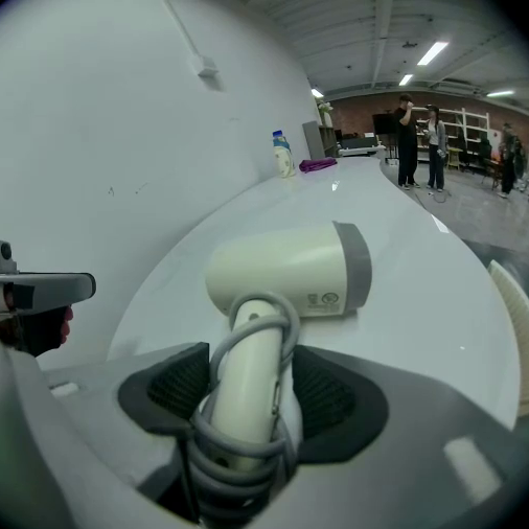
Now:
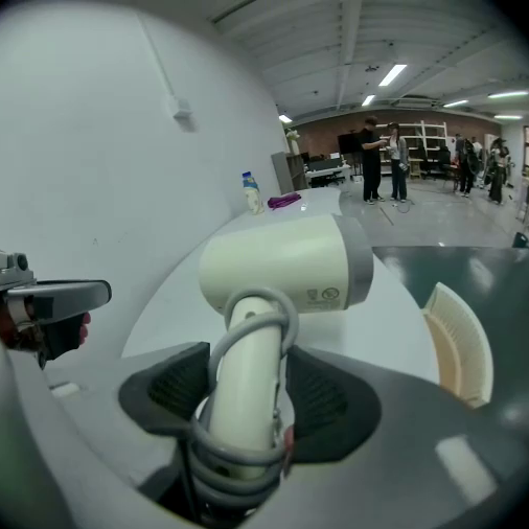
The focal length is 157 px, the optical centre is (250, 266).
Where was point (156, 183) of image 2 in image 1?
[178, 137]
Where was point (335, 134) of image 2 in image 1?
[369, 113]
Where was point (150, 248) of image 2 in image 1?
[168, 203]
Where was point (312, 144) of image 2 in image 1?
[345, 122]
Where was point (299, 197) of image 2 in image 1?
[335, 162]
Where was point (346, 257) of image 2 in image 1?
moved
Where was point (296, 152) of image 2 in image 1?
[329, 124]
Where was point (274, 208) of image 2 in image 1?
[306, 171]
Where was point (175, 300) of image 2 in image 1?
[190, 254]
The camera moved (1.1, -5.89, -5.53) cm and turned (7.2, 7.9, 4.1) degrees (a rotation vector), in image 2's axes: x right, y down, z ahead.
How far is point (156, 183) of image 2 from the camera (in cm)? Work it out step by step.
Same point in image 1: (178, 137)
Lens distortion: too large to triangulate
Estimated depth ≈ 46.9 cm
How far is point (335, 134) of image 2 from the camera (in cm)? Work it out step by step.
Same point in image 1: (369, 113)
Lens distortion: too large to triangulate
Estimated depth ≈ 381.9 cm
